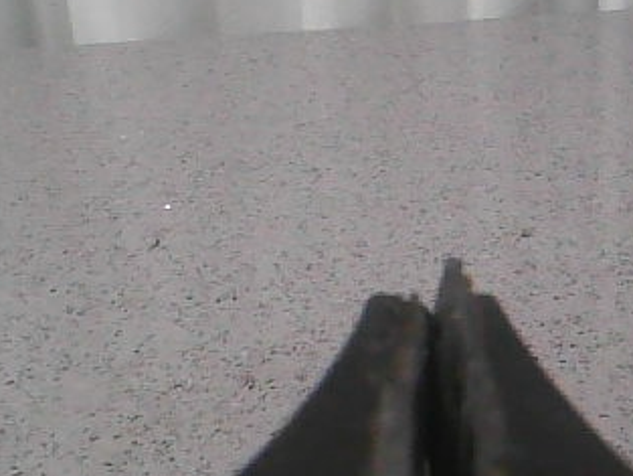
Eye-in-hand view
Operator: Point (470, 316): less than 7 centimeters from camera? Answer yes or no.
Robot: No
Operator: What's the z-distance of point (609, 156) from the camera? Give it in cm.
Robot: Approximately 53.8 centimeters
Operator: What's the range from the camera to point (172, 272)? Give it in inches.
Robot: Approximately 18.8 inches
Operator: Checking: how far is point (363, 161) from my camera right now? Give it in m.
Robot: Approximately 0.562 meters
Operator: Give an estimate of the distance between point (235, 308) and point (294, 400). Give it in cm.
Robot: Approximately 7.1 centimeters
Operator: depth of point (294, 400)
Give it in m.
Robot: Approximately 0.388 meters
